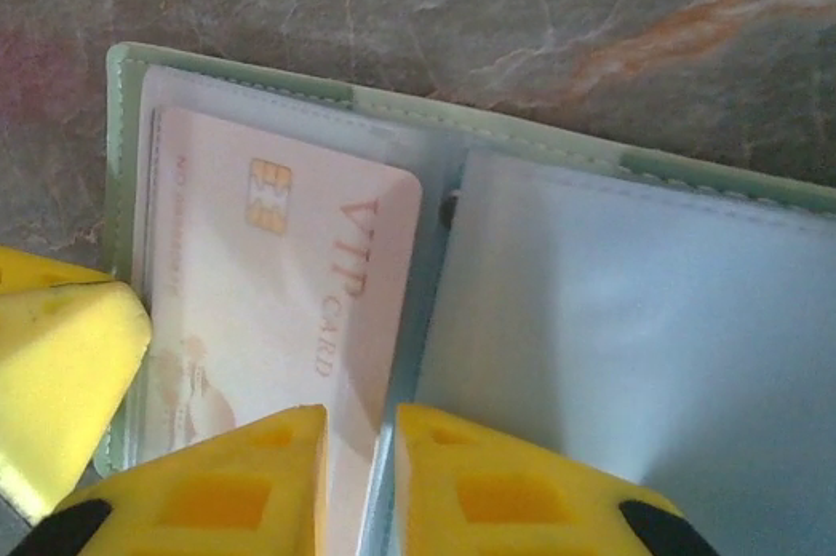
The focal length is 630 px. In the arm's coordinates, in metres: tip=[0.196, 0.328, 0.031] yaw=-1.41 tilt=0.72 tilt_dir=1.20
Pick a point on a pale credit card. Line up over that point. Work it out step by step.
Pale credit card: pixel (282, 237)
Where the gripper would land: (364, 433)
Offset right in the picture ~ -0.015 m
Offset up in the picture ~ 0.029 m
Picture right, in the arm's axes = (cos(yaw), sin(yaw)) = (cos(-1.41), sin(-1.41)) = (0.160, -0.987)
Picture up, in the arm's axes = (-sin(yaw), cos(yaw)) = (0.987, 0.160)
Move = offset right * picture right + offset up * picture up = -0.015 * (0.160, -0.987) + 0.029 * (0.987, 0.160) = (0.026, 0.019) m
New position = tip + move = (0.196, 0.328) + (0.026, 0.019) = (0.222, 0.347) m
Length of the move = sqrt(0.026**2 + 0.019**2) = 0.032 m
Lined up to begin with (within 0.02 m)? 0.032 >= 0.02, so no
